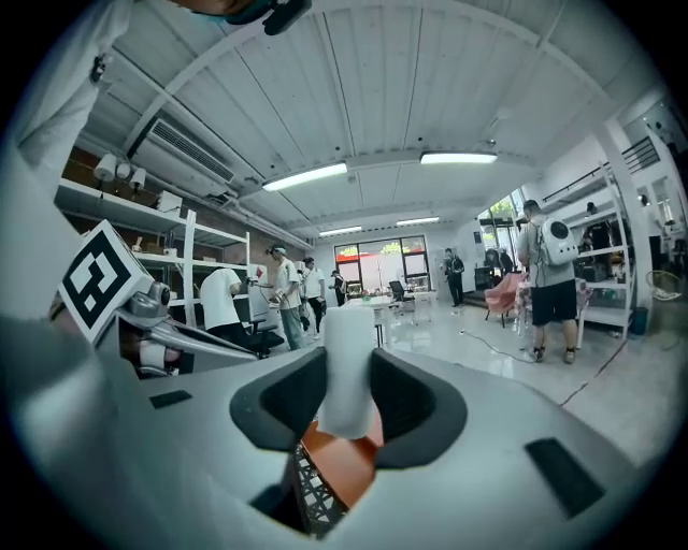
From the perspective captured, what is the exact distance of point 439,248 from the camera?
461.2cm

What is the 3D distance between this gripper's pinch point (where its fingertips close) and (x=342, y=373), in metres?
0.02

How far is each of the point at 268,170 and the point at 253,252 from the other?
1824 mm

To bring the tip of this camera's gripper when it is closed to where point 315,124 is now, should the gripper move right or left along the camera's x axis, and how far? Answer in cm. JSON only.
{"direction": "left", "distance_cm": 39.5}

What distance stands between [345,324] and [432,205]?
447.1 centimetres

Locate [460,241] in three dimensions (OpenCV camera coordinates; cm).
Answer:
(352.8, -90.9, 453.7)

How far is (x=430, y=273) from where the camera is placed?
4.62 meters

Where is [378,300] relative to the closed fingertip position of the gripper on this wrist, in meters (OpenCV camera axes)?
(0.405, 0.366, 2.064)

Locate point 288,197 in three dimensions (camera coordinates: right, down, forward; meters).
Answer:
(-1.242, -1.474, 3.006)

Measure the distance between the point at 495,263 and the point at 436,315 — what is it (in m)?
3.22

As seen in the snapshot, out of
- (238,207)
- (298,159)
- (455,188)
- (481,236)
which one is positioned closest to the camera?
(298,159)

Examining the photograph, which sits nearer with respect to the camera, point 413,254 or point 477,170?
point 477,170

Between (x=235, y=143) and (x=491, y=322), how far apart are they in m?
4.88

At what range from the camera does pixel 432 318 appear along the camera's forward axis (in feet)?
11.27

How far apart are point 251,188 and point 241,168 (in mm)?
471

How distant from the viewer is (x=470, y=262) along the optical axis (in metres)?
4.47

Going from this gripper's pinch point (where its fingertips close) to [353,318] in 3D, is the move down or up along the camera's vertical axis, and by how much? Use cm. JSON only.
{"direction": "up", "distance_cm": 2.0}

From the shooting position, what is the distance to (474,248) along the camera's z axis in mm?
4460

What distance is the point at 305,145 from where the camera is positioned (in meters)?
1.80

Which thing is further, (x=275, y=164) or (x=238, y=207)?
(x=238, y=207)

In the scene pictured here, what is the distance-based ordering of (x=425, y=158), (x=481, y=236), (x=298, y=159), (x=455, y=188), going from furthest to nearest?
(x=481, y=236) > (x=455, y=188) > (x=298, y=159) > (x=425, y=158)

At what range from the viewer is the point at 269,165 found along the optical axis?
2.05 meters

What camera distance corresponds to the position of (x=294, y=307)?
6.346 feet

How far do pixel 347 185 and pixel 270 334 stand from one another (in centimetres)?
282.5

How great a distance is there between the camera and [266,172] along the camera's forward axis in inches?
85.21

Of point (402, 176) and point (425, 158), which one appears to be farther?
point (402, 176)

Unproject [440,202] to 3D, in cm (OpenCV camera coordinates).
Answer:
(230.3, -171.7, 364.8)
